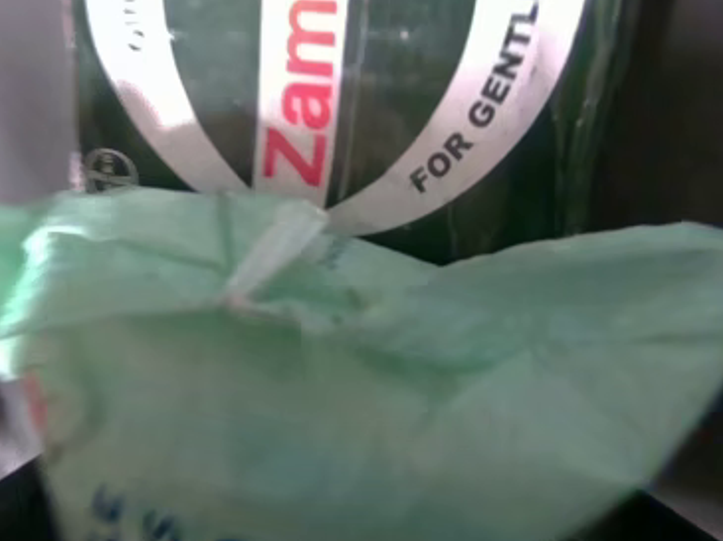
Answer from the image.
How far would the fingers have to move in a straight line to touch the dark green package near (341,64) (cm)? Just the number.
6.1
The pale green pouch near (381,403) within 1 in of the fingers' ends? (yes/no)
No.
